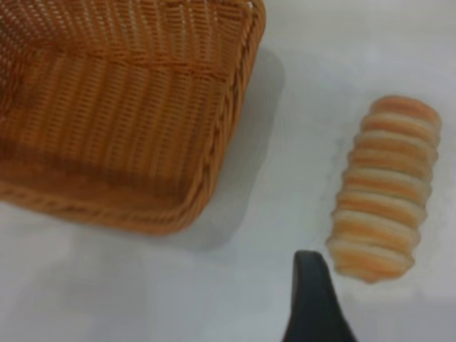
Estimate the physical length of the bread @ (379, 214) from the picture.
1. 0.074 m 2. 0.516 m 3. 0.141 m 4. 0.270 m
3
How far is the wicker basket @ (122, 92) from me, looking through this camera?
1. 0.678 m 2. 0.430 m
2
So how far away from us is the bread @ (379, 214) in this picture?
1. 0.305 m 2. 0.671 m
1
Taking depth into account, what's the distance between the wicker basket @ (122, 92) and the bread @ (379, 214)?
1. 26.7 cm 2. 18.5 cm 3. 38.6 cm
1
